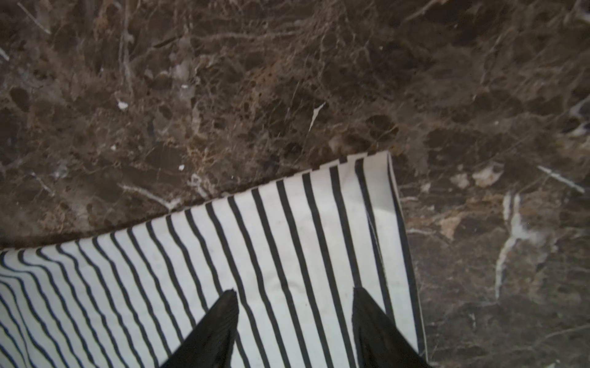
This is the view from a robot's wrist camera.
1. For this image, determine the depth of the spot at (513, 275). No need to be exact.
137 mm.
2. Measure the straight-line distance from the spot at (78, 56) to the spot at (317, 337). No need to be exact.
262 mm.
3. Compute the depth of the spot at (78, 56) in camera coordinates. No need to be exact.
142 mm.
